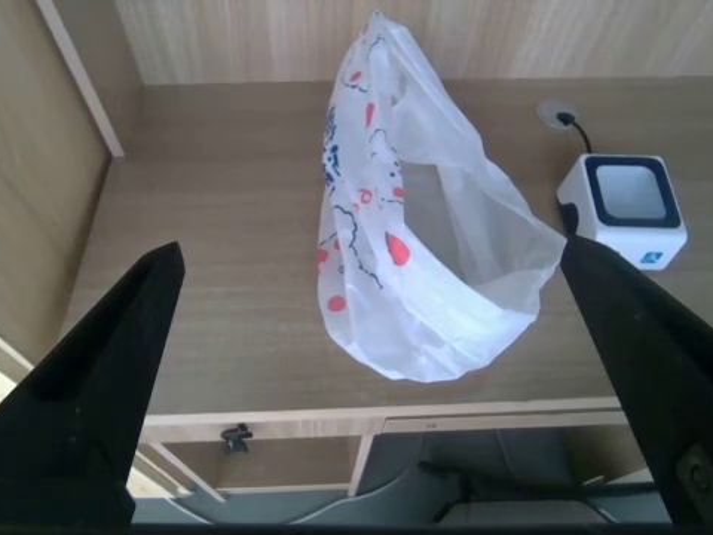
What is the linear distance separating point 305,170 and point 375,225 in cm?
21.7

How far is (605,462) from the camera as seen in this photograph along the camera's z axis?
996 mm

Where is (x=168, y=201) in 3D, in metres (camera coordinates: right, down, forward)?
(-0.215, -0.074, 0.558)

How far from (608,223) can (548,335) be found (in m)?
0.123

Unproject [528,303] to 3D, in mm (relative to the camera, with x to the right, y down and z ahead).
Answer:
(136, 30, 413)

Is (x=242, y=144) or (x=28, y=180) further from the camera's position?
(x=242, y=144)

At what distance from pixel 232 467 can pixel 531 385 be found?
68.7 centimetres

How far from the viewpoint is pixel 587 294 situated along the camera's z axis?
4.73 inches

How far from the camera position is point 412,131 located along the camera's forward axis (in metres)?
0.567

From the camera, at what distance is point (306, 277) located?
1.677 feet

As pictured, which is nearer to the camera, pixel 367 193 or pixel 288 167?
pixel 367 193

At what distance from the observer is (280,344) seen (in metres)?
0.466

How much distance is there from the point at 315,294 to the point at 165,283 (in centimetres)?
38.8

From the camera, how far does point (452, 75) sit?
70.2cm

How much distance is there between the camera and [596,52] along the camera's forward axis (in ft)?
2.286

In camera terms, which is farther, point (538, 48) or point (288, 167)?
point (538, 48)

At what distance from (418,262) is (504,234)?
0.178m

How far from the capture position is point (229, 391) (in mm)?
437

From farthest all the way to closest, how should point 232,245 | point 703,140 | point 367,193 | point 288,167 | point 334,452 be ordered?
point 334,452, point 703,140, point 288,167, point 232,245, point 367,193

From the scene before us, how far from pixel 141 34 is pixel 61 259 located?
0.303 meters

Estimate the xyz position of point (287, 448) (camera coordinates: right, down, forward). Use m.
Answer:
(-0.140, 0.360, 0.983)

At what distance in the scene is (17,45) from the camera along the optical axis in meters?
0.424

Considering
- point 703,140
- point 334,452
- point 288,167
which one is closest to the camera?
point 288,167
